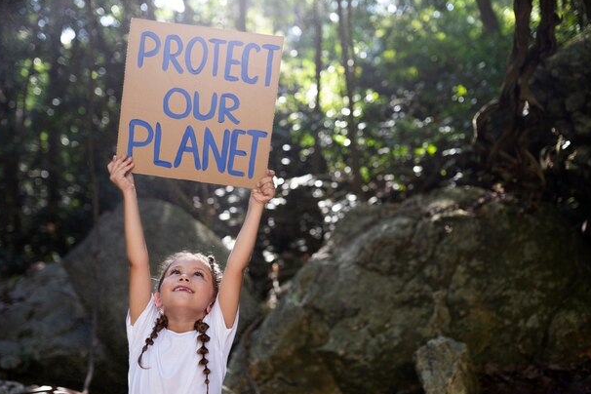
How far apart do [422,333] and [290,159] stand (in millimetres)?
3539

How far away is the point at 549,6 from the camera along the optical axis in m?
3.50

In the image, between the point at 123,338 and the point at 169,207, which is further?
the point at 169,207

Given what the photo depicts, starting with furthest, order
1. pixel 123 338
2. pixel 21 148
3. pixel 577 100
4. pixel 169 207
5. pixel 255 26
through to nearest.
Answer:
pixel 255 26, pixel 21 148, pixel 169 207, pixel 123 338, pixel 577 100

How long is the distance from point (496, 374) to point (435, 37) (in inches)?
205

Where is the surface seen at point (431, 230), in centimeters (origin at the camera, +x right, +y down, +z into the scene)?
(86, 21, 381)

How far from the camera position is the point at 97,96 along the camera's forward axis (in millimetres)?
6573

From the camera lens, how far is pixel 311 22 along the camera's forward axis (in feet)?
29.0

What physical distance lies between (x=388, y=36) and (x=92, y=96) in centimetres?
514

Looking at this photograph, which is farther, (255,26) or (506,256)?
(255,26)

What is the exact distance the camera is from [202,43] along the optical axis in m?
2.33

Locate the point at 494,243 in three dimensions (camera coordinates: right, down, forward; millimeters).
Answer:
(1223, 284, 3699)

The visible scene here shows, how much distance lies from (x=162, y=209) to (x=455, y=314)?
2.73m

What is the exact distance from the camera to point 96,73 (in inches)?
257

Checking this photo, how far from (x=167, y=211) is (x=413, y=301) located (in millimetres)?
2451

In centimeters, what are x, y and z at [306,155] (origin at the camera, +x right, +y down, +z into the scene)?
(12, -46, 670)

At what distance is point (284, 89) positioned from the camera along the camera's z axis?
25.4 ft

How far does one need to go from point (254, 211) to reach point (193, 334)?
0.48m

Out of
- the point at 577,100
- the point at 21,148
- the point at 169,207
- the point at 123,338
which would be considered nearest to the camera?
the point at 577,100

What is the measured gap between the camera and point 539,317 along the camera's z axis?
3.48 meters

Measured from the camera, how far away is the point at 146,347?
203 cm

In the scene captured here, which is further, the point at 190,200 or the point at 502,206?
the point at 190,200

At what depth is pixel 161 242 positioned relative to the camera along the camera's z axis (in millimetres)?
4880
